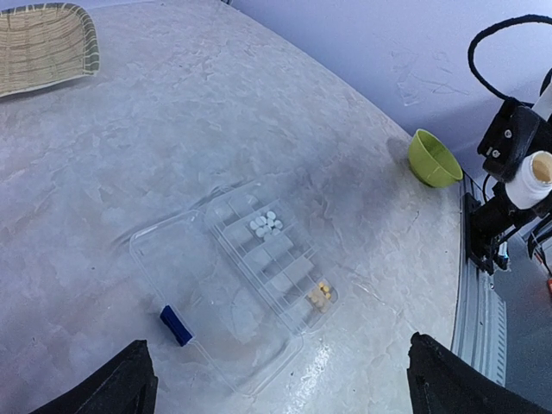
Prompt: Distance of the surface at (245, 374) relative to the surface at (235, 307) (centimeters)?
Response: 4.9 centimeters

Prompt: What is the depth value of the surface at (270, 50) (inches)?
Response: 20.5 inches

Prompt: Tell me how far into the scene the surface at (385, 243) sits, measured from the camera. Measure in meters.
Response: 0.330 meters

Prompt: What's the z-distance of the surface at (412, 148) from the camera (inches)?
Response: 18.2 inches

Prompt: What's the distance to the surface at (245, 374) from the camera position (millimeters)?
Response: 181 millimeters

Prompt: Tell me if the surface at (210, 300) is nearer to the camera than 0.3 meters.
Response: yes

